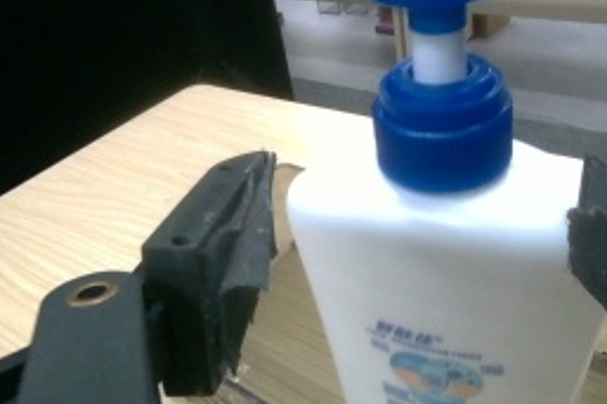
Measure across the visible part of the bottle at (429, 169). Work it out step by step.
Real size ≈ 7.5 cm
Opposite edges: (298, 179), (562, 159)
Apparent size = √((562 - 298)² + (179 - 159)²) = 265 px
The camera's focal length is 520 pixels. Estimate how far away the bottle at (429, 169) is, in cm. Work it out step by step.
Depth = focal length · real size / apparent size = 520 · 7.5 / 265 = 14.7 cm
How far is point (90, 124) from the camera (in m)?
1.373
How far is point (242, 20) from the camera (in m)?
1.473
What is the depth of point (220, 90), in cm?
69.1
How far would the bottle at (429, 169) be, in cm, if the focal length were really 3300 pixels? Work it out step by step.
Depth = focal length · real size / apparent size = 3300 · 7.5 / 265 = 93.4 cm
